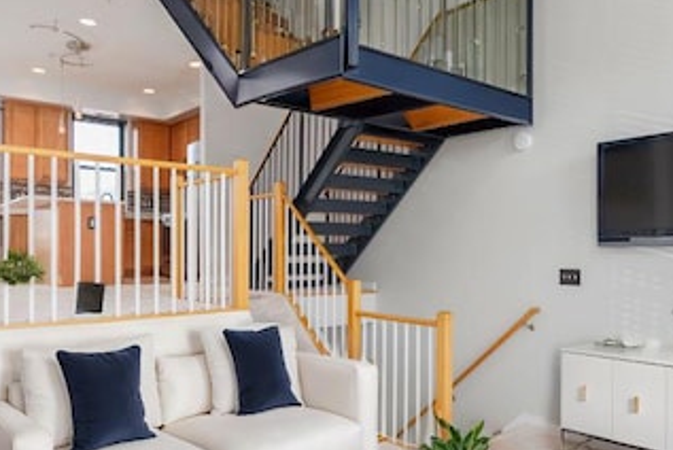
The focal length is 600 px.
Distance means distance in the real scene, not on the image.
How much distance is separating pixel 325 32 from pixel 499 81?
4.91 feet

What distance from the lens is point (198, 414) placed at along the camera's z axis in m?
2.85

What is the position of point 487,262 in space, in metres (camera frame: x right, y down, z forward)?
(1.18, 0.30, 4.67)

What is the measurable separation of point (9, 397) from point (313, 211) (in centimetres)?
309

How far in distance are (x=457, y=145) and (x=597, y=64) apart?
1.27 metres

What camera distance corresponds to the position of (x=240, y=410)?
284 centimetres

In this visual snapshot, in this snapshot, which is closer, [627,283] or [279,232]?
[627,283]

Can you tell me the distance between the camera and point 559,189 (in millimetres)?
4227

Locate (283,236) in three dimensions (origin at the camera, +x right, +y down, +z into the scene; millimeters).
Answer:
(-420, 105, 4847)

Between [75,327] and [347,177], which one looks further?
[347,177]

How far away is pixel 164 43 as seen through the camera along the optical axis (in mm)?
6544

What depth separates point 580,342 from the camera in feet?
13.2

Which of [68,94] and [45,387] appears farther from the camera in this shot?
[68,94]

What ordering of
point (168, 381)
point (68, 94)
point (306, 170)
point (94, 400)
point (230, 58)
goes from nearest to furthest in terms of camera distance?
point (94, 400) → point (168, 381) → point (230, 58) → point (306, 170) → point (68, 94)

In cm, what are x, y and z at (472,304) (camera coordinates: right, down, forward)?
(109, 65, 477)

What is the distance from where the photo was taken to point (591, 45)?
4.08 metres

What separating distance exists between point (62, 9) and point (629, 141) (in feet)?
16.3

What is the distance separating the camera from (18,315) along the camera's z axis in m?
4.40

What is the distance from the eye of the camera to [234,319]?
340 centimetres

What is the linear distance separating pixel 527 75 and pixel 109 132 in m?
6.59

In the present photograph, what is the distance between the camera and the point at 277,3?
4410 mm

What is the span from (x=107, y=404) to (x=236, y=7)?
3.43m

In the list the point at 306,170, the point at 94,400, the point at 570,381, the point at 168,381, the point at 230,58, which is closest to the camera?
the point at 94,400
